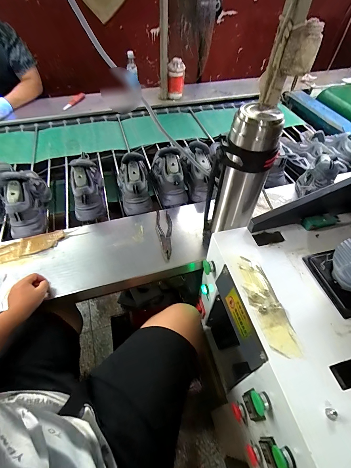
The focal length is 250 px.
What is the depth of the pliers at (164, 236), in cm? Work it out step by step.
Edge pixels: (166, 210), (166, 261)
Actual size across the line of sight ≈ 16.3 cm
Size in the image = 261 − 210 = 51 px
Distance from the camera = focal length × actual size / size in the image = 250 × 16.3 / 51 = 79.9 cm
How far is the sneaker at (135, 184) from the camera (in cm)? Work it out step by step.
Edge pixels: (127, 152), (140, 214)
Actual size across the line of sight ≈ 22.7 cm
Size in the image = √((140 − 127)² + (214 − 152)²) = 63 px
Distance from the camera = focal length × actual size / size in the image = 250 × 22.7 / 63 = 90.1 cm
